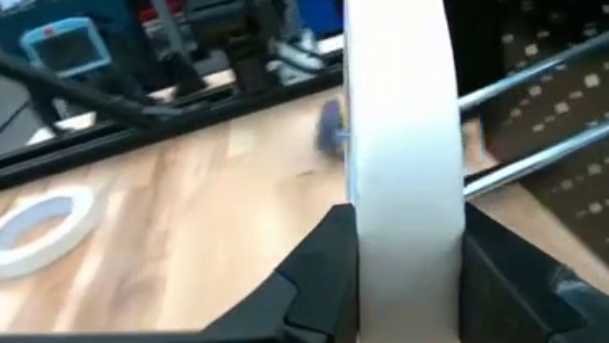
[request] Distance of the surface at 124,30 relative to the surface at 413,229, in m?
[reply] I get 2.54 meters.
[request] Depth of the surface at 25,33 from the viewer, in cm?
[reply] Estimated at 236 centimeters.
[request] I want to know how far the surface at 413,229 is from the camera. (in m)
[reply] Roughly 0.09 meters from the viewpoint.
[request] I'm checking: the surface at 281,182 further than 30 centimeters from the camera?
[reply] yes
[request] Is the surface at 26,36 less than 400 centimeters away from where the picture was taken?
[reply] yes
